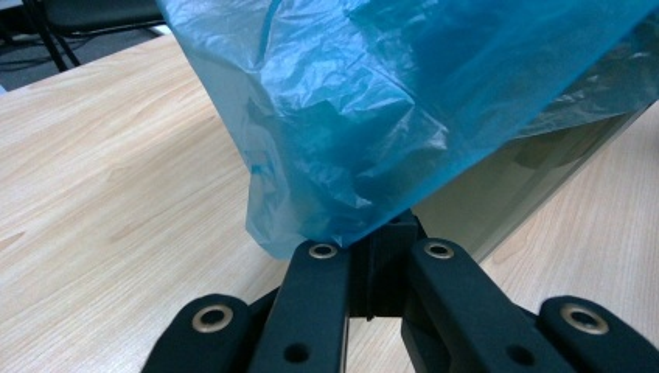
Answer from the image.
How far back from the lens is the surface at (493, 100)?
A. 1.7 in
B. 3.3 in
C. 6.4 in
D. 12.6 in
B
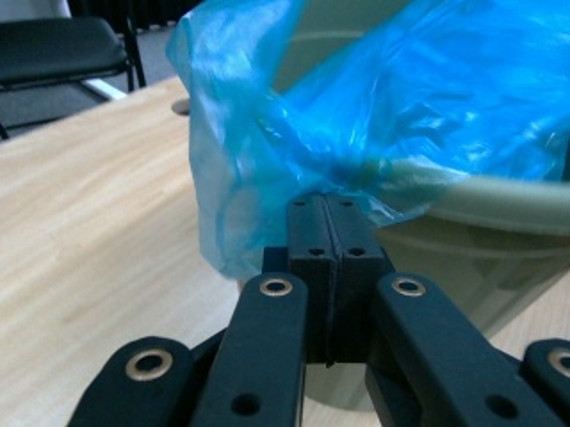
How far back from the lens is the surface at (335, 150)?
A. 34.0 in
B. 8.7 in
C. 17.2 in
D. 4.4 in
D
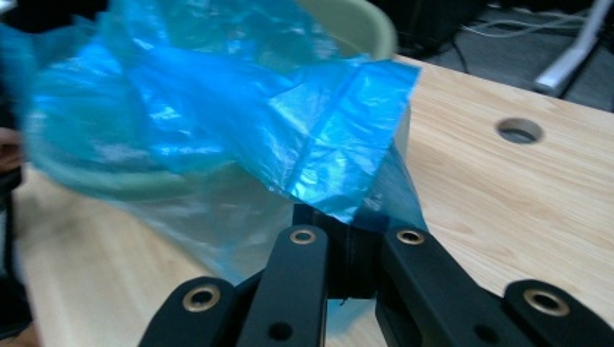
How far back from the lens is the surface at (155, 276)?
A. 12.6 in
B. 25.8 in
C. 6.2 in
A
